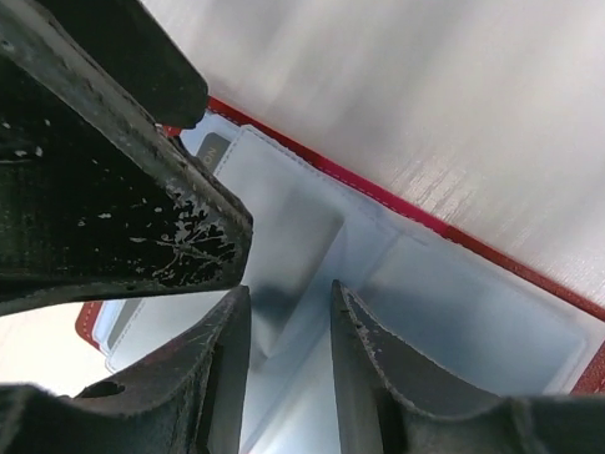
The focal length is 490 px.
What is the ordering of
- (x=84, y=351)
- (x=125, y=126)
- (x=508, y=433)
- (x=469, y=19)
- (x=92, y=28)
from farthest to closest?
1. (x=84, y=351)
2. (x=469, y=19)
3. (x=92, y=28)
4. (x=125, y=126)
5. (x=508, y=433)

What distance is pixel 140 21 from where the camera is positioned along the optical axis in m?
0.124

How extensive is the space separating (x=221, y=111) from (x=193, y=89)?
31 millimetres

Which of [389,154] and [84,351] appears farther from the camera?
[84,351]

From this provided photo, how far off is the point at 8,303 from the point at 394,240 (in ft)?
0.323

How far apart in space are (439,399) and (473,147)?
0.092 meters

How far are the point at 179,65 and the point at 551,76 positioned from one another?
0.335 feet

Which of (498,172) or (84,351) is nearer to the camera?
(498,172)

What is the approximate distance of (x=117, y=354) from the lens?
0.161 metres

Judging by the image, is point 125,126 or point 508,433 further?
point 125,126

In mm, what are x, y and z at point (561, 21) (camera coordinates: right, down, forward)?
(71, -56, 133)

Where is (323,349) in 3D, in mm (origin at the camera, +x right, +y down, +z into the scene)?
(6, 37, 147)

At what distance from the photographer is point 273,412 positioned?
0.151m

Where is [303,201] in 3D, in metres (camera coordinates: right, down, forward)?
(0.000, -0.008, 0.147)

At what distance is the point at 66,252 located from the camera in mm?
69

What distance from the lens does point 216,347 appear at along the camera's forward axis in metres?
0.095

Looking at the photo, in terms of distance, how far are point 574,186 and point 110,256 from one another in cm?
11.9

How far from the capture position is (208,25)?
0.564 feet

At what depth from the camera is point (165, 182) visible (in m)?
0.068

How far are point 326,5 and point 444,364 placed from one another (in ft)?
0.379

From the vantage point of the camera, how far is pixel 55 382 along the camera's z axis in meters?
0.197

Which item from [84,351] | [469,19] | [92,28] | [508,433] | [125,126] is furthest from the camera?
[84,351]

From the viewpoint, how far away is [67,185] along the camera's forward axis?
0.063m
